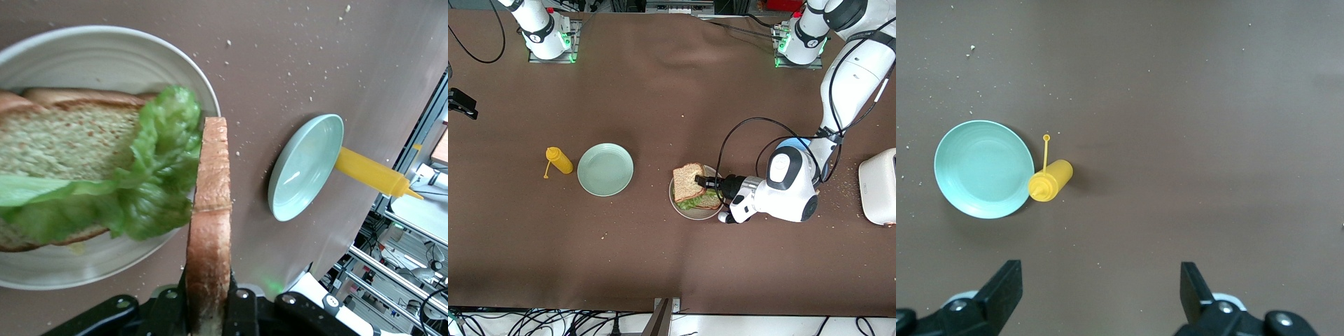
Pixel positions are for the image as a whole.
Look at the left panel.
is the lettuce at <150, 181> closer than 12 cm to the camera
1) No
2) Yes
1
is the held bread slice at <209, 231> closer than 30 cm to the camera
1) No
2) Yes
2
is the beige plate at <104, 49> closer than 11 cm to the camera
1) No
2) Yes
1
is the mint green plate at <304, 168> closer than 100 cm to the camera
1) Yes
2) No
1
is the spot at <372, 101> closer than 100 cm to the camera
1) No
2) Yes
2
